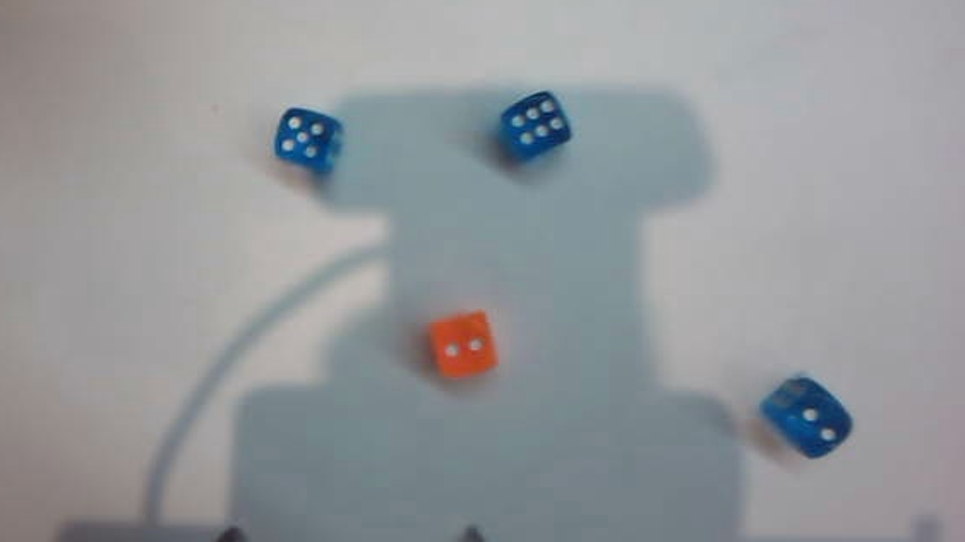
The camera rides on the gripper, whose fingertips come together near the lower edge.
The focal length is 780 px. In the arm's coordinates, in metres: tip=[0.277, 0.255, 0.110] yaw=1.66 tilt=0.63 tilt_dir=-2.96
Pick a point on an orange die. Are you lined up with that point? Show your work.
Orange die: at (463, 345)
Going straight down, the gripper lands at: (412, 422)
Error right in the image: about 0.012 m
Error up in the image: about 0.018 m
Image right, in the arm's axes = (cos(yaw), sin(yaw)) = (cos(1.66), sin(1.66)) = (-0.089, 0.996)
Image up, in the arm's axes = (-sin(yaw), cos(yaw)) = (-0.996, -0.089)
Move = error right * image right + error up * image up = 0.012 * (-0.089, 0.996) + 0.018 * (-0.996, -0.089) = (-0.019, 0.010) m
New position = tip + move = (0.277, 0.255) + (-0.019, 0.010) = (0.258, 0.265) m
Distance to move = sqrt((-0.019)^2 + 0.010^2) = 0.021 m
Lined up (within 0.02 m)? 0.021 >= 0.02, so no
